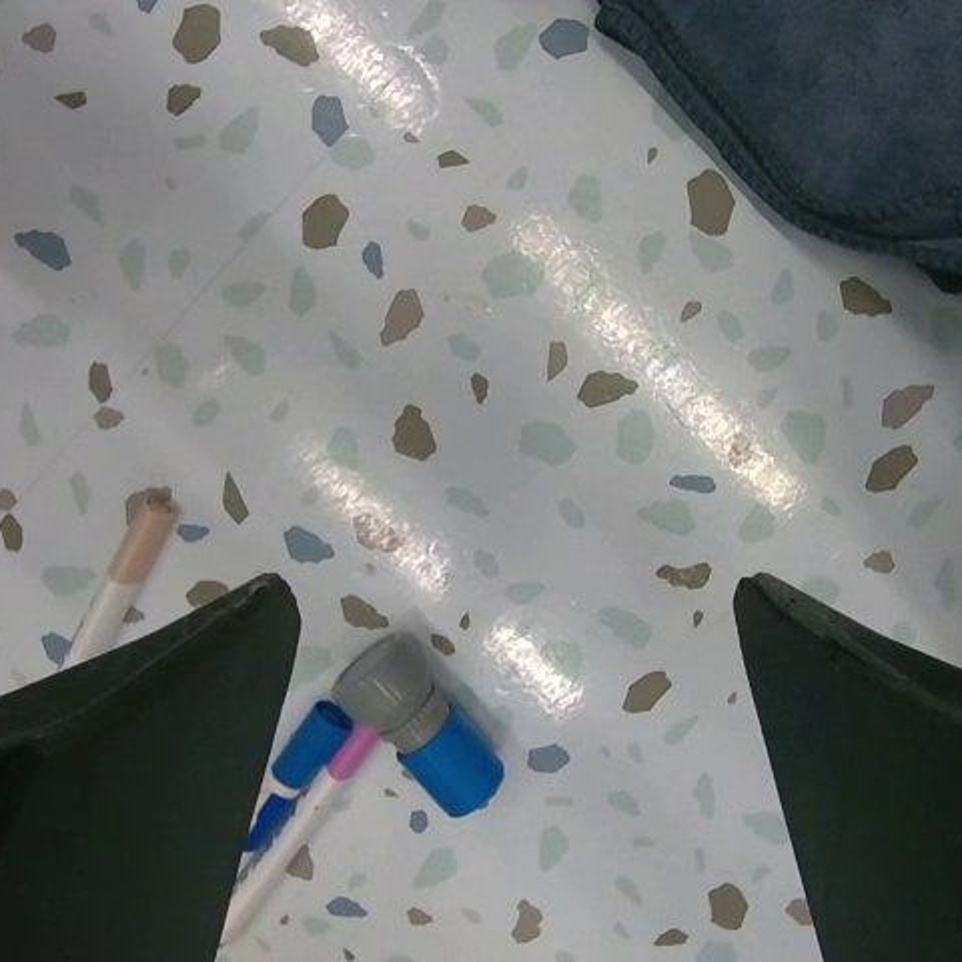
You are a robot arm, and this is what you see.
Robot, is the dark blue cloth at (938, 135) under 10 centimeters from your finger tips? nope
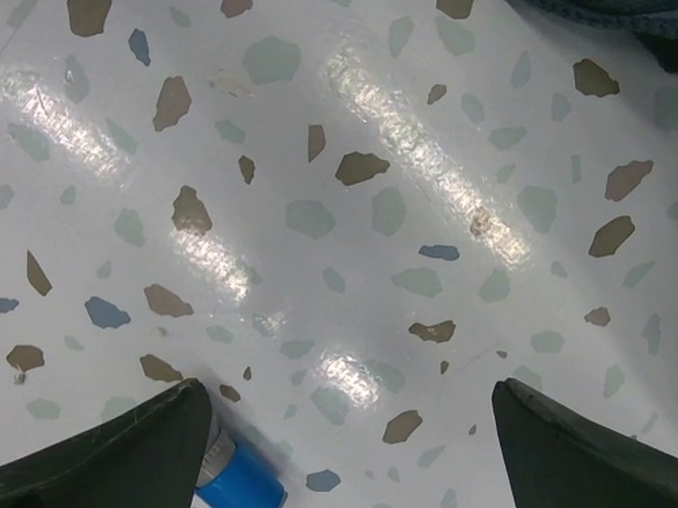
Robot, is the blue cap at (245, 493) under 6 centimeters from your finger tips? nope
